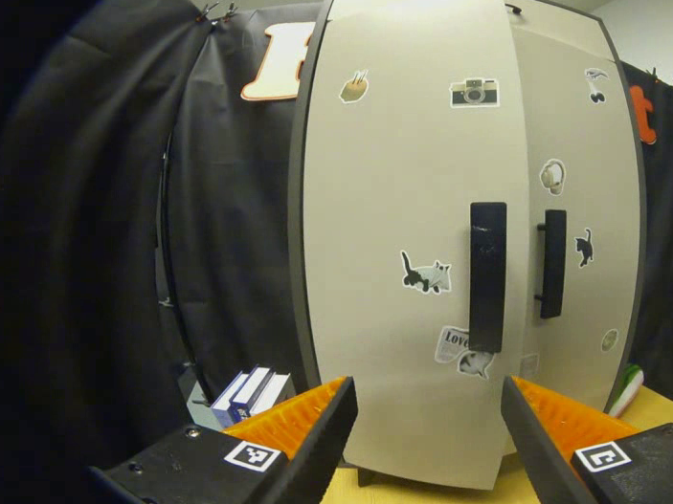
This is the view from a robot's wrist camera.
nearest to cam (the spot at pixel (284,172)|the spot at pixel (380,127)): the spot at pixel (380,127)
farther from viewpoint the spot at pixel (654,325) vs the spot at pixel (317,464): the spot at pixel (654,325)
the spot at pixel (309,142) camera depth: 34 cm
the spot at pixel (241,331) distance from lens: 73 cm
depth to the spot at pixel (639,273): 27 cm
